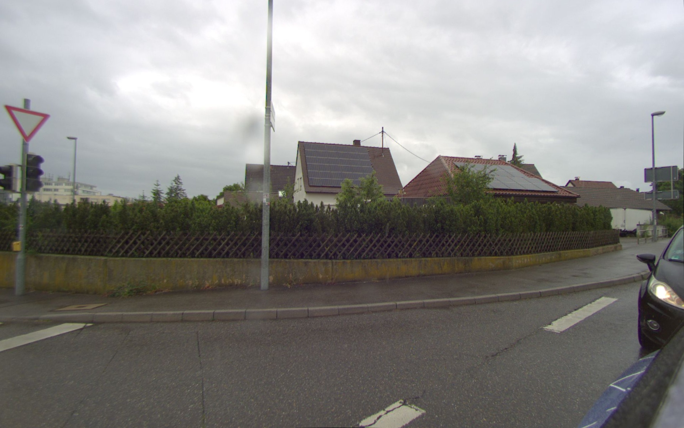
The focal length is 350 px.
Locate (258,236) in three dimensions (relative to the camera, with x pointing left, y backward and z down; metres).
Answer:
(1.75, -7.87, 0.57)

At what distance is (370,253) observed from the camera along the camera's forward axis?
26.7ft

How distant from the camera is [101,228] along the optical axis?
8259 millimetres

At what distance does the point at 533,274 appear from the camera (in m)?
8.43

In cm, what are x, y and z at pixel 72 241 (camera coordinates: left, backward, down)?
(627, -838, 71)

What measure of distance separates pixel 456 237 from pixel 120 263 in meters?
7.85

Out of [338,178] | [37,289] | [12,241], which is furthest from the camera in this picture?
[338,178]

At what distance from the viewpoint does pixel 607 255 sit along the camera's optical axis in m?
11.8

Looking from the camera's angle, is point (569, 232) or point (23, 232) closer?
point (23, 232)

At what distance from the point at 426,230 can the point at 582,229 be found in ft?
24.0

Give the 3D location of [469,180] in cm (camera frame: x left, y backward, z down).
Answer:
(-519, -1398, -113)

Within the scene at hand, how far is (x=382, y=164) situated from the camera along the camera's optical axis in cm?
3422

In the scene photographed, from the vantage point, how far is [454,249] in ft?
29.9

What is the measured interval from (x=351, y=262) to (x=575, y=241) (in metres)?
8.24

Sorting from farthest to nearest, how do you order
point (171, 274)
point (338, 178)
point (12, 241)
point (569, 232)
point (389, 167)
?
1. point (389, 167)
2. point (338, 178)
3. point (569, 232)
4. point (12, 241)
5. point (171, 274)

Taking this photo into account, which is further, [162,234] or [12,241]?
[12,241]

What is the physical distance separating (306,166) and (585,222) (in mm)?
22682

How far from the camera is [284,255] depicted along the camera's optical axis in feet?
26.8

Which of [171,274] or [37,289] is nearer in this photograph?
[171,274]

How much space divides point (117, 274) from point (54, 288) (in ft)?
6.26

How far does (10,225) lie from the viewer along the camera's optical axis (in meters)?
8.78

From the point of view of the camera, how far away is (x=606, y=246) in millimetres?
13182

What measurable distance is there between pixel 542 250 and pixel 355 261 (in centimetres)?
632
